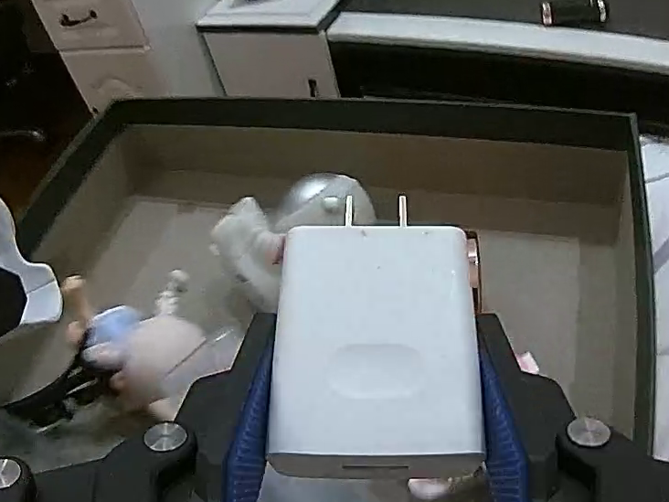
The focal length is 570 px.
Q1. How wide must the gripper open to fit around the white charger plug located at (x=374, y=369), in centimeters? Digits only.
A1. 3.7

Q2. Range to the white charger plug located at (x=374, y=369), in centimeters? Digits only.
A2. 9.7

